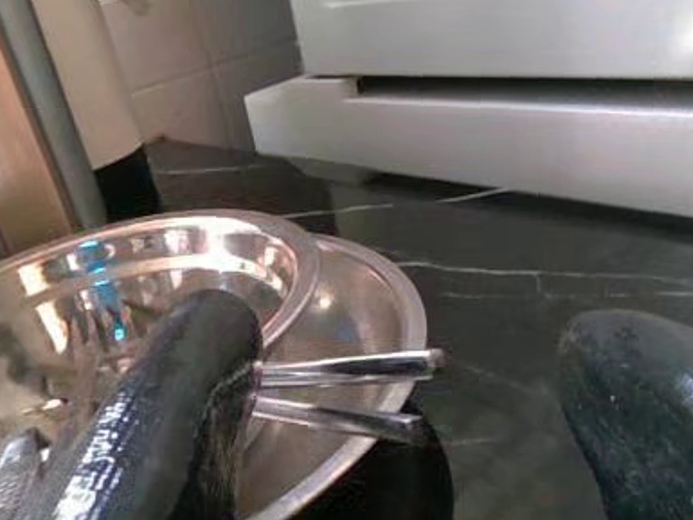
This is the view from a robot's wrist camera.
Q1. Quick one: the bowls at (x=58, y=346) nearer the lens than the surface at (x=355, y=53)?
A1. yes

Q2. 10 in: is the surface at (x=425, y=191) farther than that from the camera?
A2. yes

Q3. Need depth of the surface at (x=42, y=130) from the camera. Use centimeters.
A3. It's about 35.3 cm away.

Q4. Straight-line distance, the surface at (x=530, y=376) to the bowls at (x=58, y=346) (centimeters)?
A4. Straight line: 15.7 cm.

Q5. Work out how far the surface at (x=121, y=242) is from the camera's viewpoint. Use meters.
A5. Looks like 0.264 m.

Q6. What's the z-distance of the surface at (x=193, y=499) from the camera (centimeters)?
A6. About 6.3 cm from the camera.

